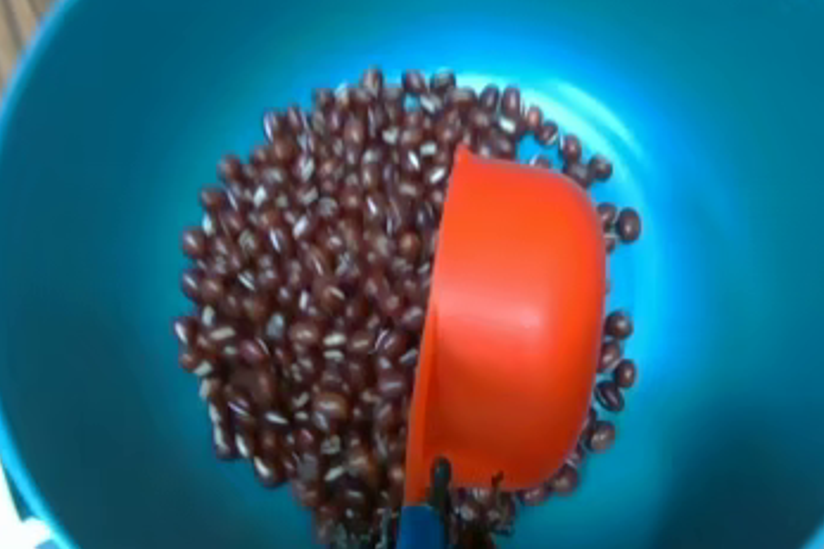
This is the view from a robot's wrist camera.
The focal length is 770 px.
Q: How big is the orange scoop along its longest side, in centimetres? Number only.
A: 5.5
Q: What width must the gripper clear to close on the orange scoop, in centimetres? Number only.
A: 2.9
Q: depth of the orange scoop
Use centimetres. Number only.
A: 12.2
